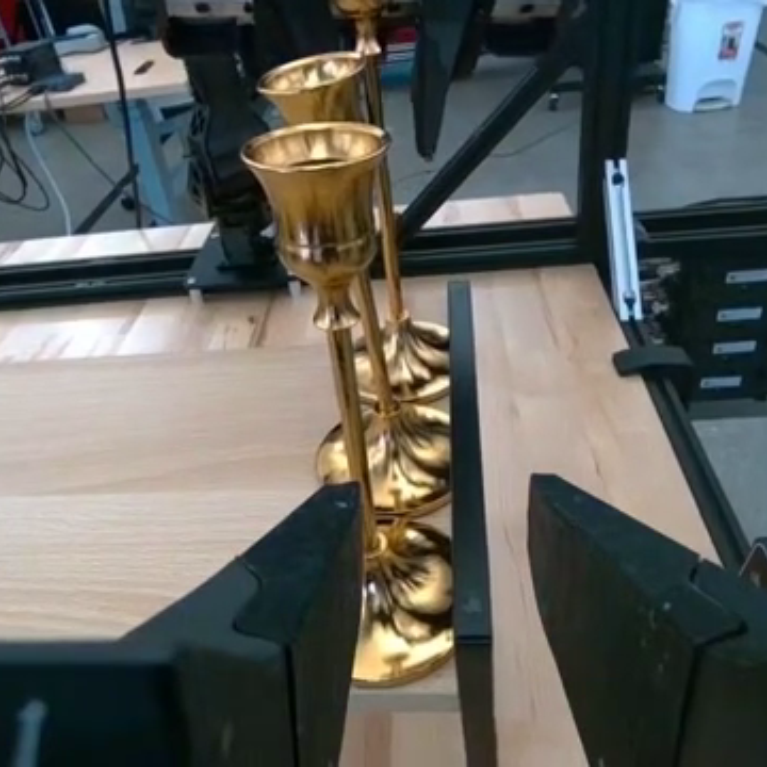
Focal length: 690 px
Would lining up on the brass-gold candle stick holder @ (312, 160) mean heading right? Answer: No.
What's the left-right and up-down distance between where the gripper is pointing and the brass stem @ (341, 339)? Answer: Left by 2.2 centimeters, up by 0.8 centimeters.
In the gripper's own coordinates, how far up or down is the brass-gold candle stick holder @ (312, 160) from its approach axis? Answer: Up by 5.1 centimeters.
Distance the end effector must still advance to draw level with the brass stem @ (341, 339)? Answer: Approximately 7.3 centimeters.
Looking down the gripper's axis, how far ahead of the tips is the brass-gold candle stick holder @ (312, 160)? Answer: Approximately 6.3 centimeters.
